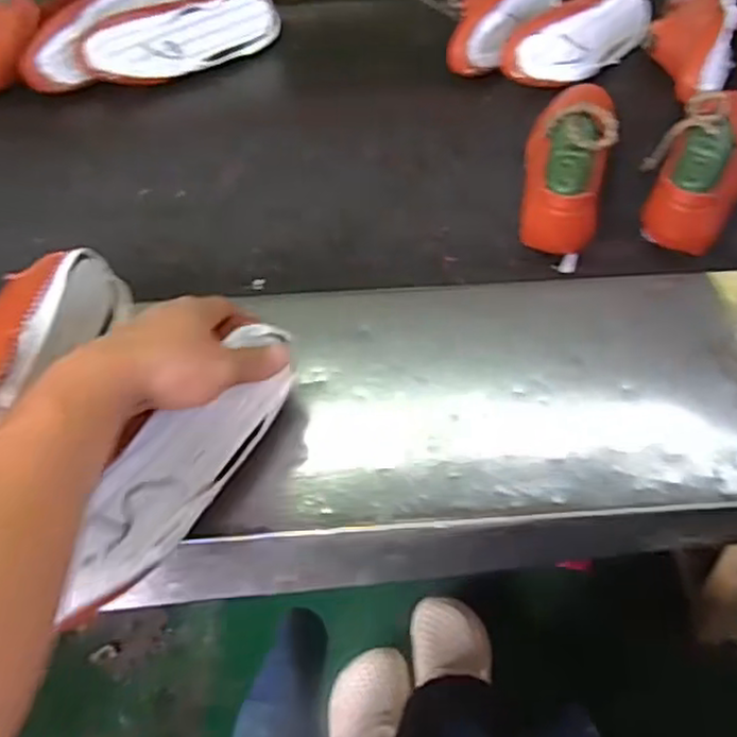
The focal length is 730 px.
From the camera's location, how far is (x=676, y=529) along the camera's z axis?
1.607 ft

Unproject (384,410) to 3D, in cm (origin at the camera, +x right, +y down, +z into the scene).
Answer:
(1.4, 3.1, 55.8)

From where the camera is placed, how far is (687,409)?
1.737 feet

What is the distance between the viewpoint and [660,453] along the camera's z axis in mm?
508

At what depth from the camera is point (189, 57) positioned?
0.95 meters

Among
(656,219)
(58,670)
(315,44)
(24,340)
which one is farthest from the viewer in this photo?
(58,670)

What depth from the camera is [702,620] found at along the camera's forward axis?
1.04 m

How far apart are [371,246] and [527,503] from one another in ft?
1.10

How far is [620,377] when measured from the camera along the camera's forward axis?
0.55m

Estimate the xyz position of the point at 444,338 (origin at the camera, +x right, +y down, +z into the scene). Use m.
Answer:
(0.064, -0.026, 0.596)

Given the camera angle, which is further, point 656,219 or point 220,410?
point 656,219

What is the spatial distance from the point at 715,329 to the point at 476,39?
49.7cm

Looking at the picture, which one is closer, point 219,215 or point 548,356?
point 548,356

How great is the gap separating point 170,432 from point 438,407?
19.3 cm

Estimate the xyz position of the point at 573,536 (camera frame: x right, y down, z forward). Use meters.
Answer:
(0.142, 0.115, 0.495)

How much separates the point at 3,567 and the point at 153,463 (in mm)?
142

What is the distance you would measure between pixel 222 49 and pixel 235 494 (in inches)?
27.33

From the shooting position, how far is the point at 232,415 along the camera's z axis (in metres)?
0.50

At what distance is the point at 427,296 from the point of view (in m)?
0.62

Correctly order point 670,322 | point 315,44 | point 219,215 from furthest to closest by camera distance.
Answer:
point 315,44 > point 219,215 > point 670,322

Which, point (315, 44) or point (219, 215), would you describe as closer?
point (219, 215)

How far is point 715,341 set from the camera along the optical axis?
21.94 inches

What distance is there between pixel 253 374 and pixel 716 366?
1.159 feet
